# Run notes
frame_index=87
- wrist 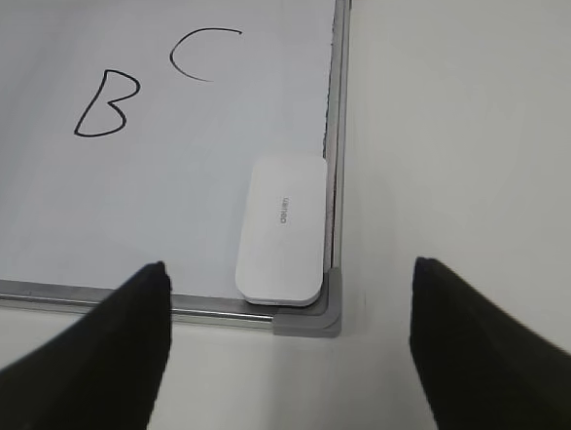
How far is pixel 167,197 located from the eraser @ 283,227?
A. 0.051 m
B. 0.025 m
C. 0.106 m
C. 0.106 m
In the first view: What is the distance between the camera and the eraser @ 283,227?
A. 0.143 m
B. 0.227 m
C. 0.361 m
C. 0.361 m
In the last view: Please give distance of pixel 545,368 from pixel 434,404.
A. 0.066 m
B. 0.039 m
B. 0.039 m
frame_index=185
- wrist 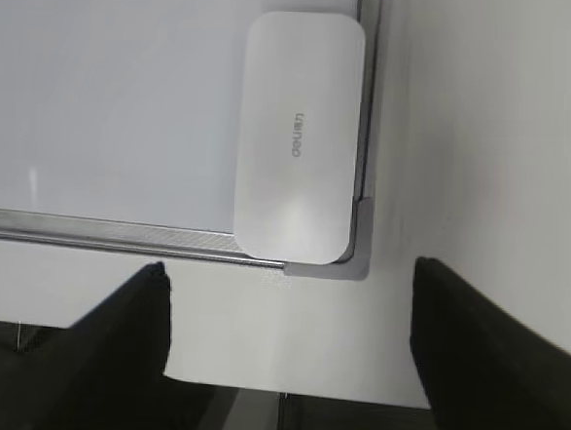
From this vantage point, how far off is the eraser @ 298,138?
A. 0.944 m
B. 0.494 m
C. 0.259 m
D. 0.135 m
C. 0.259 m
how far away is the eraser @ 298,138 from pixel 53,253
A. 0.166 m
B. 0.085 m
A. 0.166 m
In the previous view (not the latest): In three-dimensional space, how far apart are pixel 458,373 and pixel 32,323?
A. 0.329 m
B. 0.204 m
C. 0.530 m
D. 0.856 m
A. 0.329 m
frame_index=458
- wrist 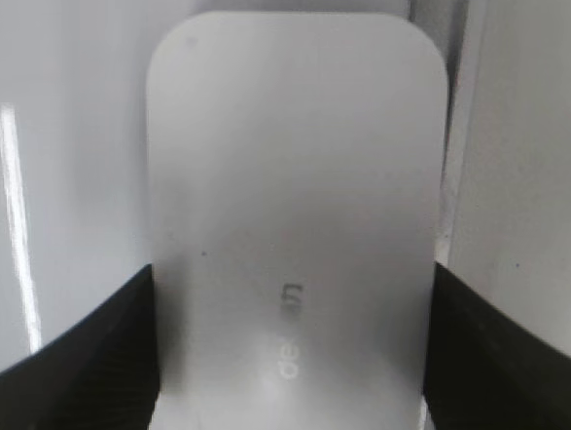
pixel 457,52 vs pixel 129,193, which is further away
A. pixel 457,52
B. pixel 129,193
B. pixel 129,193
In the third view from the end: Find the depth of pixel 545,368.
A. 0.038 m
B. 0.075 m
B. 0.075 m
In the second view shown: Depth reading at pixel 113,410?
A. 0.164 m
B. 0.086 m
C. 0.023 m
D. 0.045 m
B. 0.086 m
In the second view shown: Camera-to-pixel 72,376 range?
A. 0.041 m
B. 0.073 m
B. 0.073 m
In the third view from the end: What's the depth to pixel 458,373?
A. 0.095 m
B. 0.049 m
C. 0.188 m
A. 0.095 m
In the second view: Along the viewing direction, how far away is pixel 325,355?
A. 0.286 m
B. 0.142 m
A. 0.286 m
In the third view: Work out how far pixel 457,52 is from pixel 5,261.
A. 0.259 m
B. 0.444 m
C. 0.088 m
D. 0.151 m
D. 0.151 m
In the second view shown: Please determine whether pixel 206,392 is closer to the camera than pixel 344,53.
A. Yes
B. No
B. No
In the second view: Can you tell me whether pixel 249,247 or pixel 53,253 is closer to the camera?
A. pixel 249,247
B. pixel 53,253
A. pixel 249,247
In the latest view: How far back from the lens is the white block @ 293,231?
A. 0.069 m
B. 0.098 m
B. 0.098 m
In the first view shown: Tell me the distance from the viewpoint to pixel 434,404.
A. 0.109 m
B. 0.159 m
A. 0.109 m
